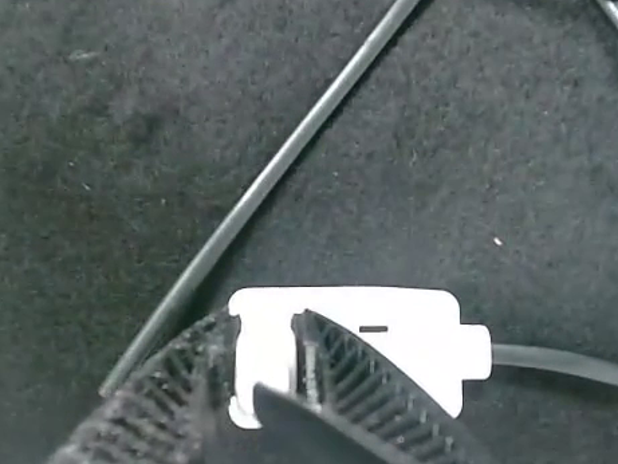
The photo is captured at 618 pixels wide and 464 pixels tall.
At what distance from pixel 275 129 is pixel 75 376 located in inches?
2.92

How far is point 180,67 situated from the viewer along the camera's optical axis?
0.458 feet

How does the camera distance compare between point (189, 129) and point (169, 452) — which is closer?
point (169, 452)

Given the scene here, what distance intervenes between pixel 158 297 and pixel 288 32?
67mm

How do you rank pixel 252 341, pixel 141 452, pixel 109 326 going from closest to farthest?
pixel 141 452 < pixel 252 341 < pixel 109 326

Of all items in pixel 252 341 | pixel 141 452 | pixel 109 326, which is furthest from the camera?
pixel 109 326

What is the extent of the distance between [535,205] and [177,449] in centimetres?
9.2

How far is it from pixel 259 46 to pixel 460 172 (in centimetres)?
5.3

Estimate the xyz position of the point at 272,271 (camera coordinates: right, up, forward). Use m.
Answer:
(-0.008, -0.009, 0.140)

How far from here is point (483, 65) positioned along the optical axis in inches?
5.35

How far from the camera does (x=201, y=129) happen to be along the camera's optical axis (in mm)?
140

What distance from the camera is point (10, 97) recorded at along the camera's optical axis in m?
0.14

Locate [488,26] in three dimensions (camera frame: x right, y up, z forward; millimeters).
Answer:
(39, 45, 136)

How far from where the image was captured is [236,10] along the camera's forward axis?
139mm

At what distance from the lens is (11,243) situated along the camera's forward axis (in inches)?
5.64

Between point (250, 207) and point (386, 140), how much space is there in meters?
0.03

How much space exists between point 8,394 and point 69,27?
87mm

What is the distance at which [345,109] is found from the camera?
0.14 meters

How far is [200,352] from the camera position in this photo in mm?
113

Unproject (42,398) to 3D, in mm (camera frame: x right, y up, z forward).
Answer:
(-63, -39, 144)

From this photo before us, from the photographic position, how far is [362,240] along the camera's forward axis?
0.454 feet

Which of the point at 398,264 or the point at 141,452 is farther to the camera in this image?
the point at 398,264
